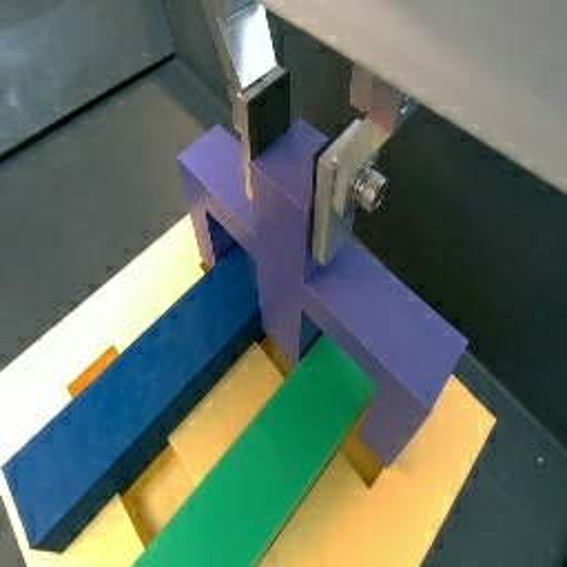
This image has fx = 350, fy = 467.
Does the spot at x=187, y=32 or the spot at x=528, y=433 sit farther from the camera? the spot at x=187, y=32
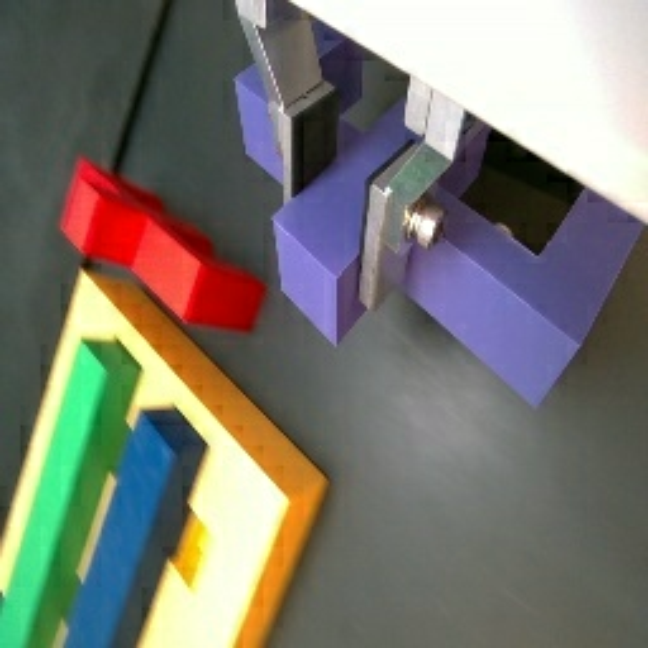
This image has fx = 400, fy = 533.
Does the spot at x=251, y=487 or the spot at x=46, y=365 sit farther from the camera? the spot at x=46, y=365
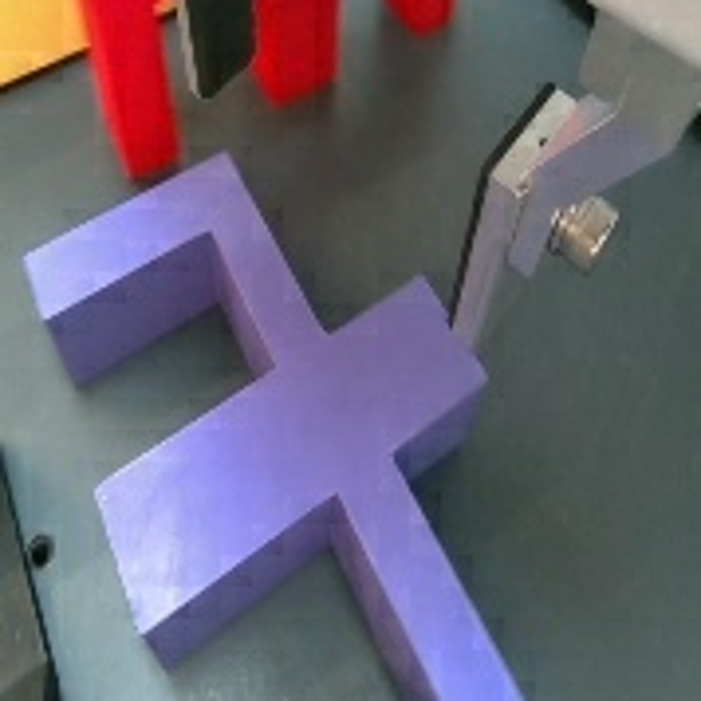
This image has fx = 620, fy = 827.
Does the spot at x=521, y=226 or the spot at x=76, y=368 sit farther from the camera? the spot at x=76, y=368
